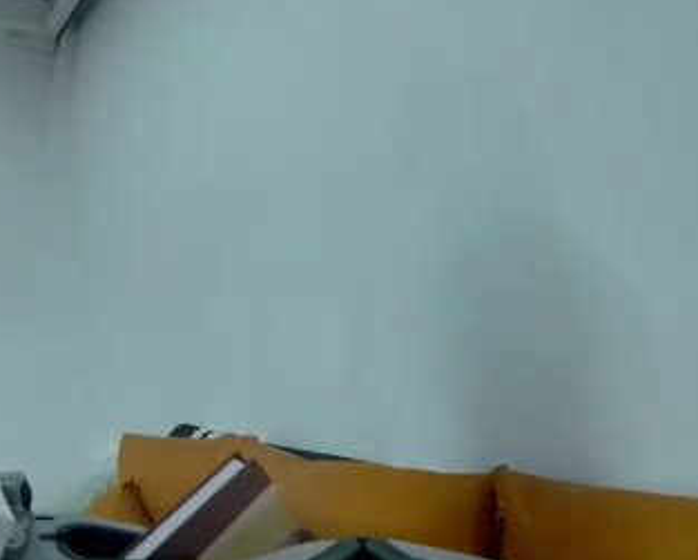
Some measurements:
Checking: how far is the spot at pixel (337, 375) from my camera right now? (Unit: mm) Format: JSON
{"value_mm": 634}
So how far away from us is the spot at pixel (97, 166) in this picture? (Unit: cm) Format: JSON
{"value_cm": 119.6}
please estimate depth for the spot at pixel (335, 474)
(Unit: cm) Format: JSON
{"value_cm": 47.5}
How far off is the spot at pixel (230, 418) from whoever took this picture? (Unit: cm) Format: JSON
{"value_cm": 77.0}
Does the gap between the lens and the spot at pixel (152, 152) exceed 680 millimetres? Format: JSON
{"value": true}
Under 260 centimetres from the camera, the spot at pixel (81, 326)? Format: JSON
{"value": true}
